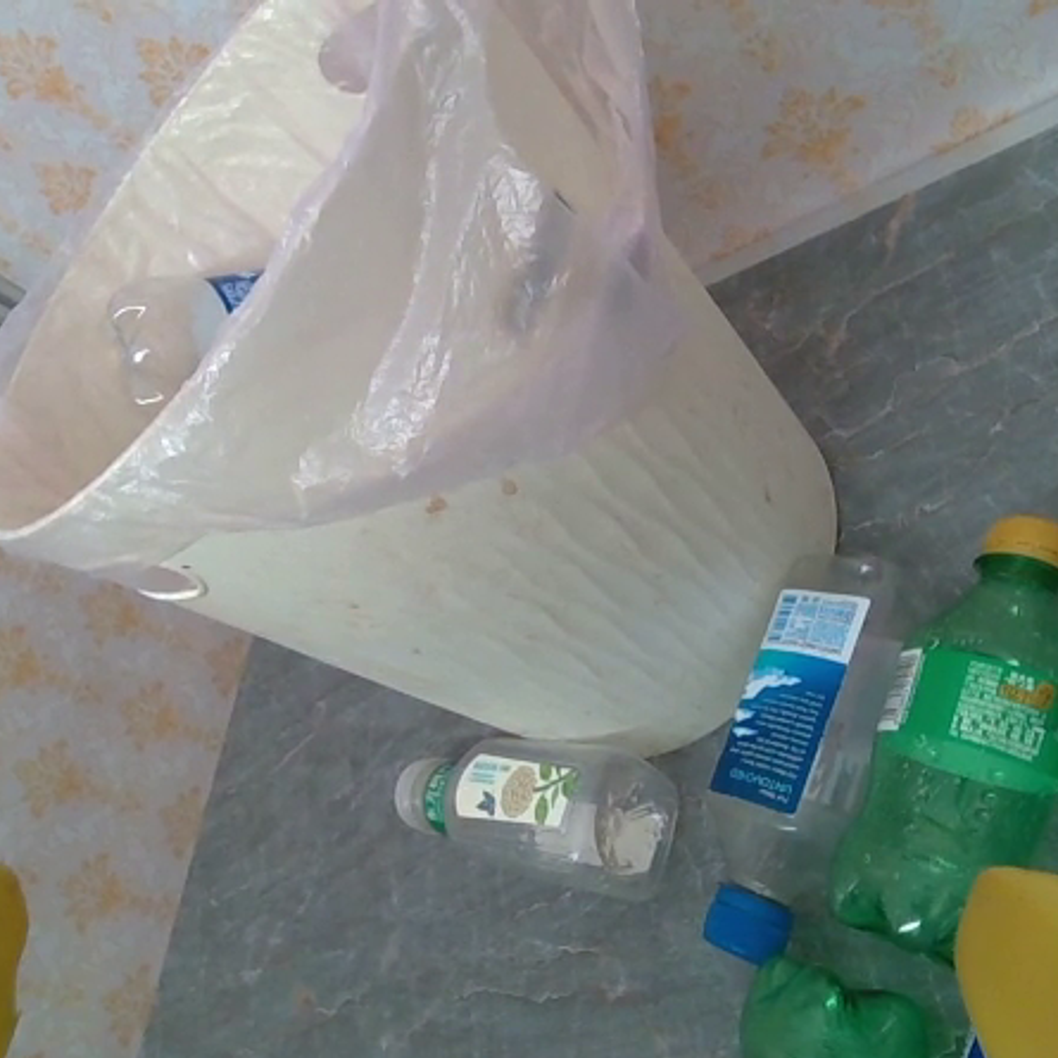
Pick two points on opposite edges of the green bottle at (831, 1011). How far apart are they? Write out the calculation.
Actual size ≈ 5.6 cm
Edge pixels: (743, 1017), (916, 1006)
Size in the image = √((916 − 743)² + (1017 − 1006)²) = 173 px
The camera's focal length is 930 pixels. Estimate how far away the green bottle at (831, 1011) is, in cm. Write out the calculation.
Distance = focal length × actual size / size in the image = 930 × 5.6 / 173 = 30.1 cm
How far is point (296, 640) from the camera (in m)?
0.349
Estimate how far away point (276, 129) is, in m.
0.435
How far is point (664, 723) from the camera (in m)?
0.423
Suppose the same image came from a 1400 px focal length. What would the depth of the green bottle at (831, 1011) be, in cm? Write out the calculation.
Distance = focal length × actual size / size in the image = 1400 × 5.6 / 173 = 45.3 cm
